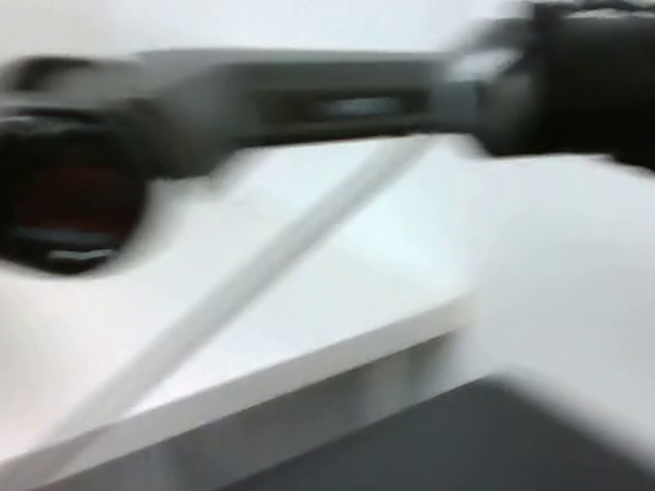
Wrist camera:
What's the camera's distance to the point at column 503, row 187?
882 mm.

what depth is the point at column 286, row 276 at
1054 mm.

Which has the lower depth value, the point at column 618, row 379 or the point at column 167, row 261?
The point at column 618, row 379.

